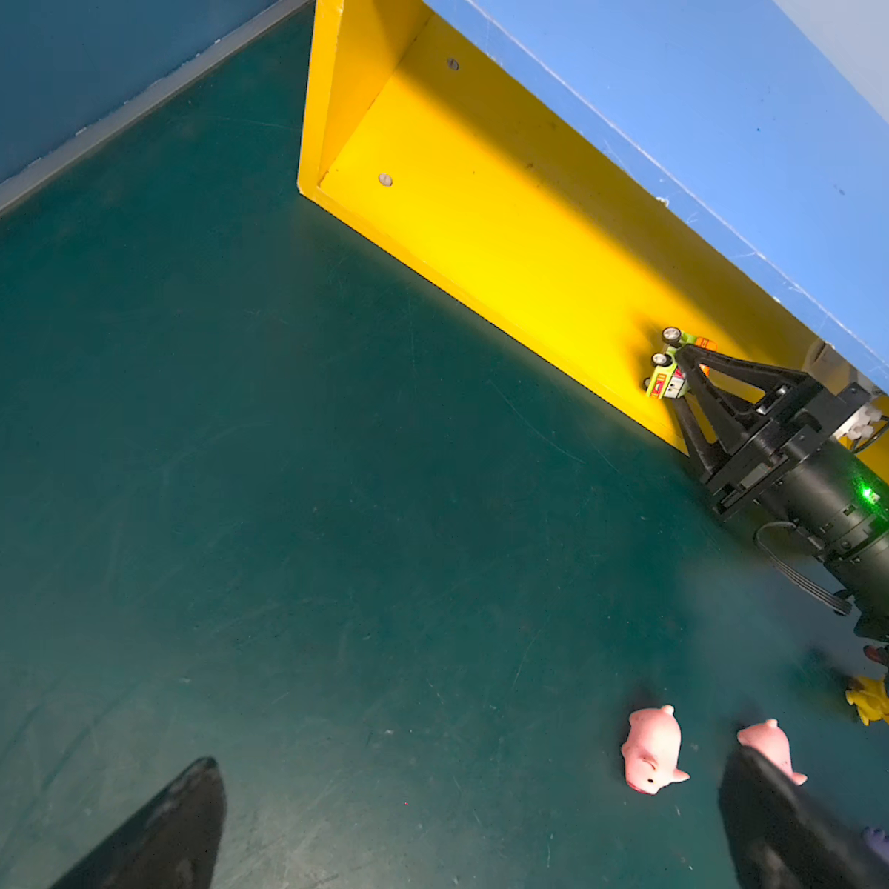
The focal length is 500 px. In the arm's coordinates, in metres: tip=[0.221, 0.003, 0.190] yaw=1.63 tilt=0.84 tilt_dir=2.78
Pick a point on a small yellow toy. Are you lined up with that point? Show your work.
Small yellow toy: at (876, 705)
Going straight down, the gripper lands at: (323, 686)
Error right in the picture ≈ 0.413 m
Error up in the picture ≈ -0.026 m
Picture right, in the arm's axes = (cos(yaw), sin(yaw)) = (cos(1.63), sin(1.63)) = (-0.059, 0.998)
Picture up, in the arm's axes = (-sin(yaw), cos(yaw)) = (-0.998, -0.059)
Move = error right * picture right + error up * picture up = 0.413 * (-0.059, 0.998) + (-0.026) * (-0.998, -0.059) = (0.002, 0.414) m
New position = tip + move = (0.221, 0.003) + (0.002, 0.414) = (0.223, 0.417) m
Distance to move = sqrt(0.002^2 + 0.414^2) = 0.414 m
Lined up (within 0.02 m)? 0.414 >= 0.02, so no
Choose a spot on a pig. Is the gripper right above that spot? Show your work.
Pig: at (654, 738)
Going straight down, the gripper lands at: (323, 686)
Error right in the picture ≈ 0.190 m
Error up in the picture ≈ -0.032 m
Picture right, in the arm's axes = (cos(yaw), sin(yaw)) = (cos(1.63), sin(1.63)) = (-0.059, 0.998)
Picture up, in the arm's axes = (-sin(yaw), cos(yaw)) = (-0.998, -0.059)
Move = error right * picture right + error up * picture up = 0.190 * (-0.059, 0.998) + (-0.032) * (-0.998, -0.059) = (0.021, 0.192) m
New position = tip + move = (0.221, 0.003) + (0.021, 0.192) = (0.242, 0.195) m
Distance to move = sqrt(0.021^2 + 0.192^2) = 0.193 m
Lined up (within 0.02 m)? 0.193 >= 0.02, so no
